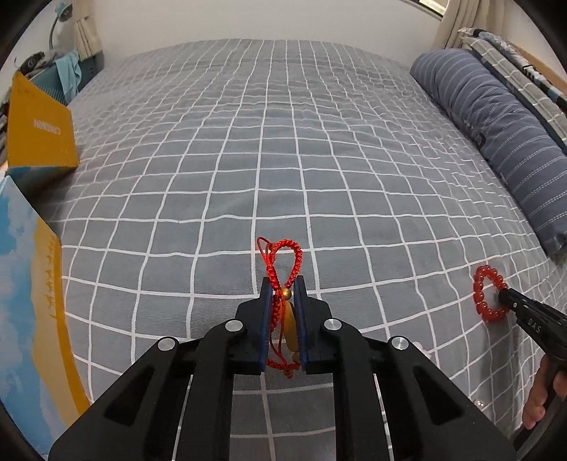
<question>Let me check the distance from the spot at (x=135, y=261) to the spot at (x=411, y=268). Report lengths in cm. Digits only.</question>
<answer>25.6</answer>
<question>Depth-wise, which is further back, the spot at (x=135, y=261) or the spot at (x=462, y=191)?</question>
<answer>spot at (x=462, y=191)</answer>
<question>Compute the norm of the vector from the spot at (x=285, y=81) to the spot at (x=399, y=276). Report lengths in cm. Digits only.</question>
<answer>50.8</answer>
<question>Under 7 cm from the camera, the spot at (x=360, y=312)?</question>
<answer>No.</answer>
<question>Of the spot at (x=419, y=198) and the spot at (x=399, y=276), which one is farther from the camera?</question>
<answer>spot at (x=419, y=198)</answer>
<question>please estimate depth for the spot at (x=285, y=81)
Report lengths in cm. Digits only.</question>
<answer>44.8</answer>
<question>I want to know how far the spot at (x=411, y=268) is from the camera. Report lengths in cm. Digits only.</question>
<answer>18.1</answer>
